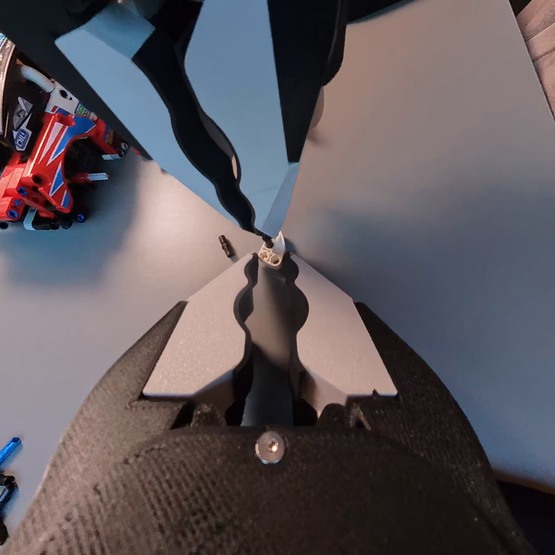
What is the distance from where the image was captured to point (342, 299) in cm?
9.7

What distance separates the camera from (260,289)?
15.4cm

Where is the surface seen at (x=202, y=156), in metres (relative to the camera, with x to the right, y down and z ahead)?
(-0.030, -0.048, 0.097)

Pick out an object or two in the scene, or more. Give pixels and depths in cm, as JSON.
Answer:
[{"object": "pale worktop", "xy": [424, 270], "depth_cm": 14.2}]

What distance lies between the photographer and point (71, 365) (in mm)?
160

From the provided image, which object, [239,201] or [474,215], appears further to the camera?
[474,215]

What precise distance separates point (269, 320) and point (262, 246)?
1.80 inches

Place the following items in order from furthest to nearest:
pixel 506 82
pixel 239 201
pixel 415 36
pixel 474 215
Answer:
pixel 415 36
pixel 506 82
pixel 474 215
pixel 239 201

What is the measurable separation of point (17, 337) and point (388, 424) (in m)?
0.240

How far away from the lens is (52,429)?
0.488 feet

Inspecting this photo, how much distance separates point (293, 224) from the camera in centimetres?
16.4

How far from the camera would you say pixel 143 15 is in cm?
6.9

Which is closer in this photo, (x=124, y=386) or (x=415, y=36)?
(x=124, y=386)

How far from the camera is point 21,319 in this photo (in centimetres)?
17.6

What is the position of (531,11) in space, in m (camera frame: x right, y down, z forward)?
(0.176, -0.185, 0.175)

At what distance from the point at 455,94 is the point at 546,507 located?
22.8 cm

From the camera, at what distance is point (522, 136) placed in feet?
0.508

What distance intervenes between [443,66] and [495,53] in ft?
0.109
